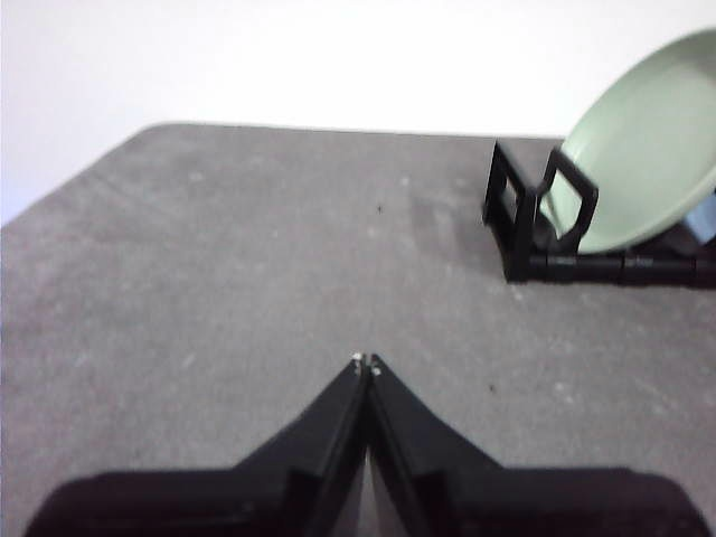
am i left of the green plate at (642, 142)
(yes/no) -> Yes.
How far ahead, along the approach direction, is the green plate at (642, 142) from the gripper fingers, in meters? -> Approximately 0.330 meters.
